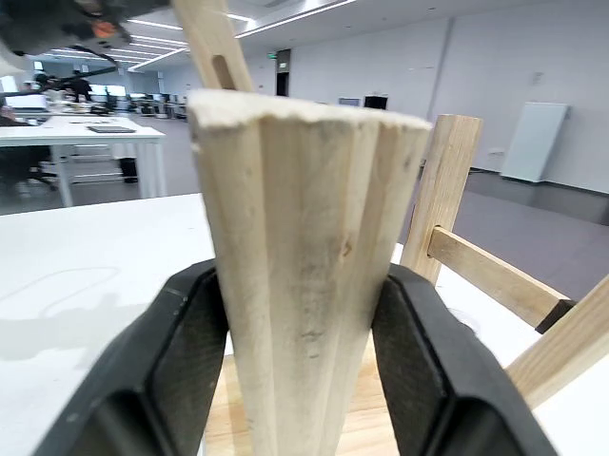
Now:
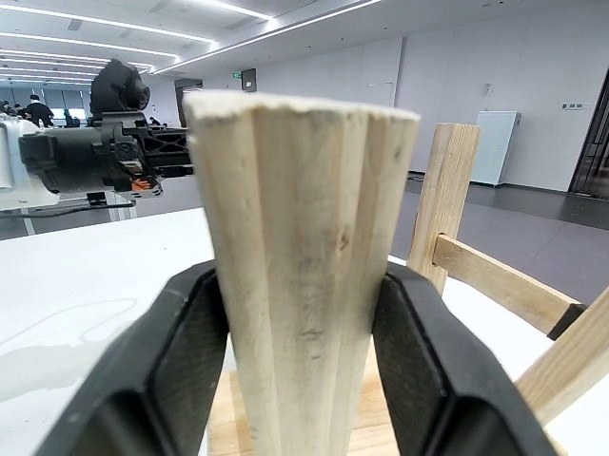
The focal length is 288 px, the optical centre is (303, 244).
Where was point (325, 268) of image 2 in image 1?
[328, 272]
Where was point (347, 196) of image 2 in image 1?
[353, 205]
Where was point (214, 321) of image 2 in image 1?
on the gripper
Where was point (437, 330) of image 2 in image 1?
on the gripper
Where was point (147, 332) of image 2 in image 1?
on the gripper
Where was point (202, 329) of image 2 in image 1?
on the gripper
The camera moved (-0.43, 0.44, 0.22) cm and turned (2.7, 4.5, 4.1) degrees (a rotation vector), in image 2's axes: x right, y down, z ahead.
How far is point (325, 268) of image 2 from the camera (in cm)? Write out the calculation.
Same point in image 1: (328, 272)
Lens distortion: small
With the camera's turn undone = (328, 272) rotated by (-2.7, -4.5, -4.1) degrees = (308, 285)
Disparity in x = 308 - 325 = -17 px
Pixels from centre = 308 - 303 = 5 px
Depth = (focal length × move right - pixels from centre × move ahead) / disparity = (288 × (-0.43) - 5 × 0.22) / (-17) = (-123.84 - 1.1) / (-17) = -124.94 / (-17) = 7.3 cm
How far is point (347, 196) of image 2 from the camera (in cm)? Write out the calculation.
Same point in image 1: (353, 205)
Lens distortion: small
With the camera's turn undone = (353, 205) rotated by (-2.7, -4.5, -4.1) degrees = (327, 216)
Disparity in x = 327 - 347 = -20 px
Pixels from centre = 327 - 303 = 24 px
Depth = (focal length × move right - pixels from centre × move ahead) / disparity = (288 × (-0.43) - 24 × 0.22) / (-20) = (-123.84 - 5.28) / (-20) = -129.12 / (-20) = 6.5 cm
